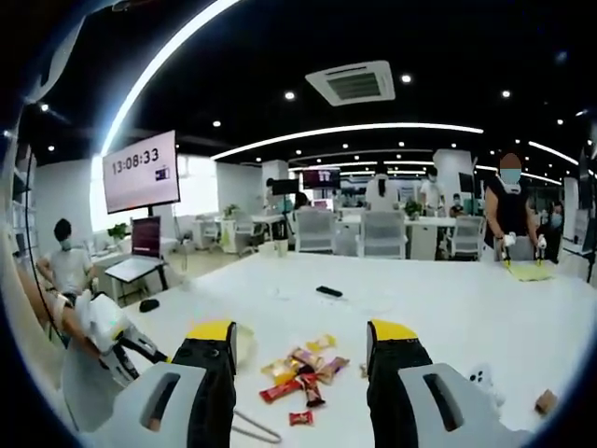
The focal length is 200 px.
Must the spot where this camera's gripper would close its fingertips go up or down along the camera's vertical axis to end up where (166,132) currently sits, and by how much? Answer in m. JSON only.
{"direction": "up", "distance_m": 0.524}

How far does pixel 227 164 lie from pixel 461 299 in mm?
6376

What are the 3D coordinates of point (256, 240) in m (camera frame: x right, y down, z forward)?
(-1.010, 0.196, 4.372)

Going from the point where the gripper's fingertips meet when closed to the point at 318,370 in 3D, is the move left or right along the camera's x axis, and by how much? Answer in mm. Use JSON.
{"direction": "right", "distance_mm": 26}

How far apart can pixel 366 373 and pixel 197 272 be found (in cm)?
341.2

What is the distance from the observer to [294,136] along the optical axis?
409.0 centimetres

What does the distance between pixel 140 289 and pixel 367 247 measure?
3.034 metres

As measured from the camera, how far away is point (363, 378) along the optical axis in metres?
0.326

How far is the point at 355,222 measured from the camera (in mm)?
2885

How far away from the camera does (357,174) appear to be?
5273 millimetres

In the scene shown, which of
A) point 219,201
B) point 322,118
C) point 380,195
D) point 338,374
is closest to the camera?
point 338,374

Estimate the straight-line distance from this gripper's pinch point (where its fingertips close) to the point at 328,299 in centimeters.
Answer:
62.1

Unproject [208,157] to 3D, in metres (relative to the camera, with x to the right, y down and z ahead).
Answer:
(-2.751, -2.192, 5.068)

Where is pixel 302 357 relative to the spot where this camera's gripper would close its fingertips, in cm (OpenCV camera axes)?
(-0.9, 24.0, 27.1)

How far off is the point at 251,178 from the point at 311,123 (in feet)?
11.436

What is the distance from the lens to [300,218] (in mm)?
2335

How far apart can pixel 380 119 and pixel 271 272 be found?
3.739 metres

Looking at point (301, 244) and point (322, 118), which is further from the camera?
point (322, 118)

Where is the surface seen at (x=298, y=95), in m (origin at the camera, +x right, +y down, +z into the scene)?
(-0.061, -2.153, 2.594)

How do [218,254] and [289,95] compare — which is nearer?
[289,95]

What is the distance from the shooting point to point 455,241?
2099 mm

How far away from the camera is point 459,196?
3402 millimetres

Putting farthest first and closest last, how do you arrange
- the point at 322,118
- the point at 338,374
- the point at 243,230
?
the point at 243,230
the point at 322,118
the point at 338,374

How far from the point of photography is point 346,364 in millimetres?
369

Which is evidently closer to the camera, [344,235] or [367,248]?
[367,248]

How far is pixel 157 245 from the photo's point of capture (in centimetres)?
82.8

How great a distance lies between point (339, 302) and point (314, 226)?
166.3 centimetres
